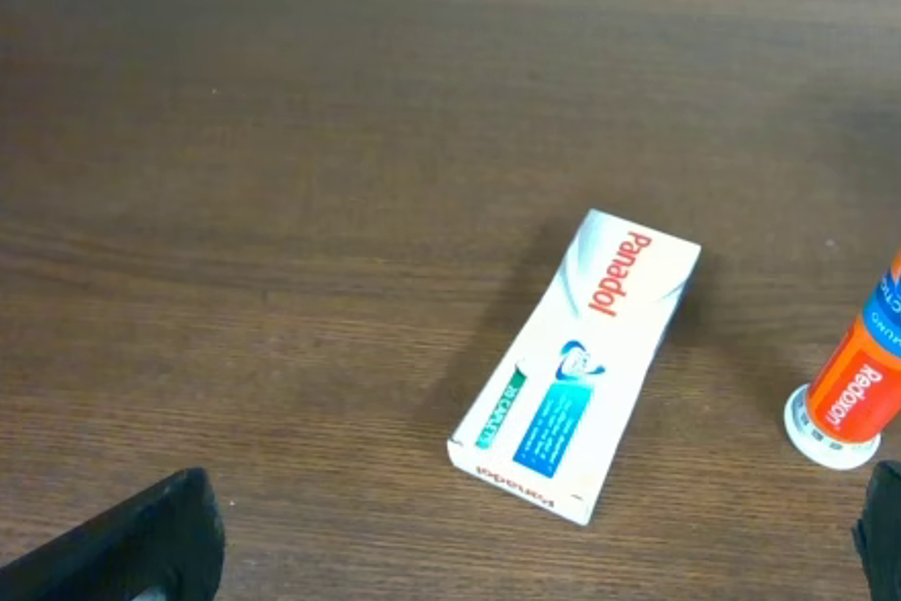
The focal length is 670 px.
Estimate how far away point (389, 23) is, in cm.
44.2
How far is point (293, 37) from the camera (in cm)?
42.6
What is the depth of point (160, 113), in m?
0.370
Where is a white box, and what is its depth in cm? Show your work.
Pixel: (534, 440)
Endpoints: (520, 335), (641, 385)
Size in pixels = √((641 − 520)² + (385 − 335)²) = 131 px
Actual size ≈ 4.6 cm
Depth = focal length × actual size ÷ size in pixels = 670 × 4.6 ÷ 131 = 23.5 cm
